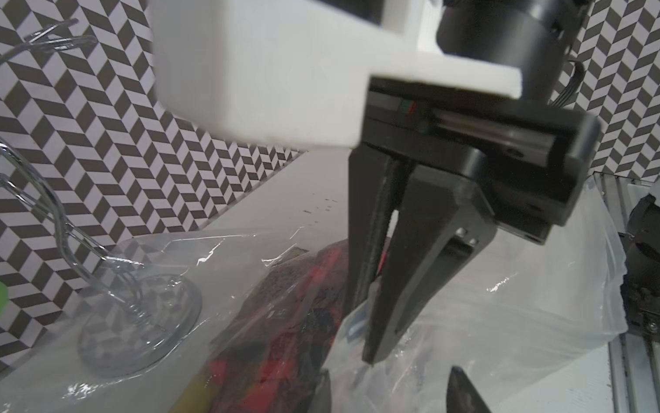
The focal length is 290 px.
Pixel x=217, y=63 or pixel x=20, y=104: which one is nearer the camera?
pixel x=217, y=63
How far is pixel x=613, y=338 from where the picture was taken?
33.4 cm
Is pixel x=587, y=161 in front of pixel x=172, y=345, as seen from the camera? Yes or no?
yes
